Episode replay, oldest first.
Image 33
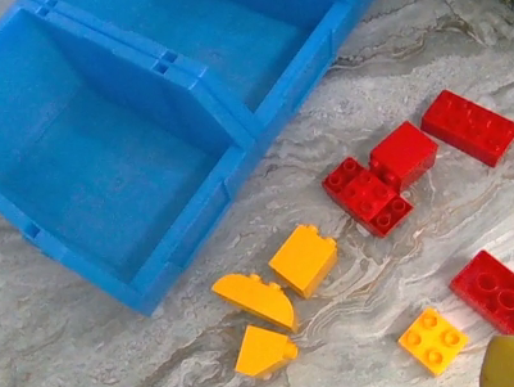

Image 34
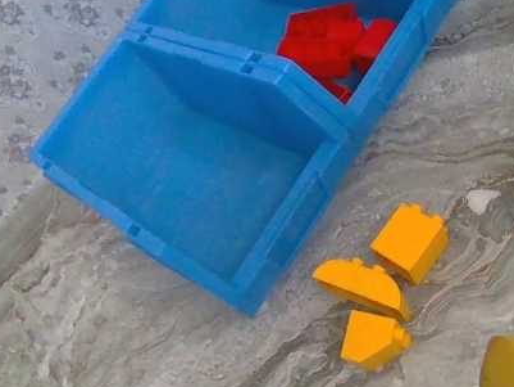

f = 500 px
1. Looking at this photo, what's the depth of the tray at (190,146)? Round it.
51 centimeters.
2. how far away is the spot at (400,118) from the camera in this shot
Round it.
43 centimeters.
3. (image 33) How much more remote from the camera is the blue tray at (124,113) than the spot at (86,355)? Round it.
8 centimeters.
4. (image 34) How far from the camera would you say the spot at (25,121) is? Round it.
58 centimeters.
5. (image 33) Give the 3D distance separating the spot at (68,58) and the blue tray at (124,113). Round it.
7 centimeters.
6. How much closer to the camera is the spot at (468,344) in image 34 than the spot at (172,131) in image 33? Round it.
12 centimeters.
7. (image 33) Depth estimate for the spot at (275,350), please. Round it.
34 centimeters.
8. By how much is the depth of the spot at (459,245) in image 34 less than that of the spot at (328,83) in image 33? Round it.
9 centimeters.
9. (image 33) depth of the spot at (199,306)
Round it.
40 centimeters.
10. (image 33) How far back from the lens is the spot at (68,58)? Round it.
46 centimeters.
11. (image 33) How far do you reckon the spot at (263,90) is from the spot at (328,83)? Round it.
6 centimeters.
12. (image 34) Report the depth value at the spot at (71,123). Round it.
46 centimeters.
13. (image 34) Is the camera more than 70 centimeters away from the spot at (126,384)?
Nope.
